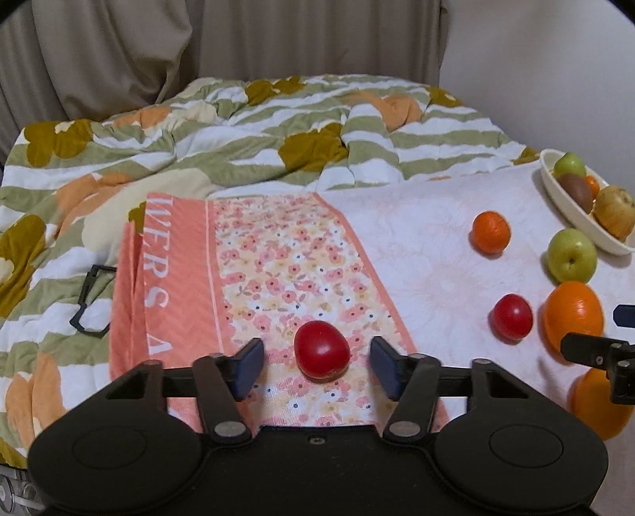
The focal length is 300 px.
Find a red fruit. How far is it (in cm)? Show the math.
Position in the image: (322, 351)
Edges: (316, 320), (328, 382)
Apparent span = √((328 − 316)² + (382 − 320)²) = 63 px
Real span ≈ 3.6 cm
Depth = focal length × real span / apparent span = 300 × 3.6 / 63 = 17.1 cm
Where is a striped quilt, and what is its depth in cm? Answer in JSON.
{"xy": [237, 131], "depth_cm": 64.6}
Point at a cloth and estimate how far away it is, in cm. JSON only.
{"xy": [274, 273], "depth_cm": 21.1}
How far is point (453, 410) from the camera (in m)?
0.151
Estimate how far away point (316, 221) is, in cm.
24.5
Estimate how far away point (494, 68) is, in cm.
80.1
